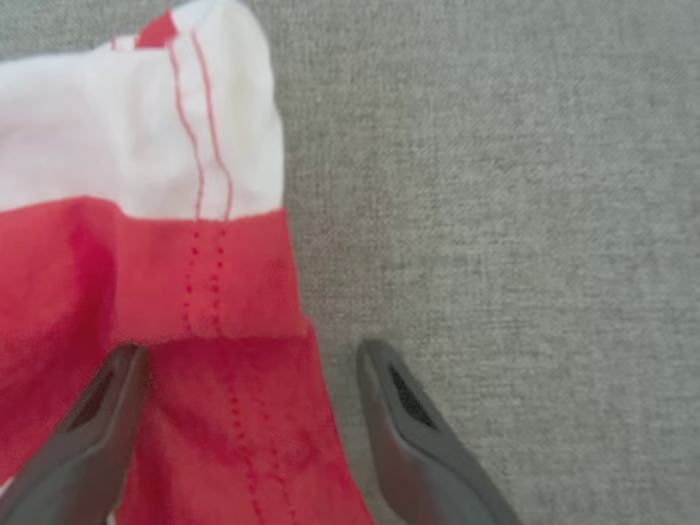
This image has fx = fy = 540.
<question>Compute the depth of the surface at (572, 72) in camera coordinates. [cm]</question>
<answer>11.8</answer>
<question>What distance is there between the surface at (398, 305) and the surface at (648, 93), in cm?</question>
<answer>6.6</answer>
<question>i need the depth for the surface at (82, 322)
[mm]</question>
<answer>102</answer>
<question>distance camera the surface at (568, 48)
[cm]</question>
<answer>12.0</answer>
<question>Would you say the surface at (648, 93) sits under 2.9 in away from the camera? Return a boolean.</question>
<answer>false</answer>
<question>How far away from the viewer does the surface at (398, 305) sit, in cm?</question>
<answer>10.2</answer>
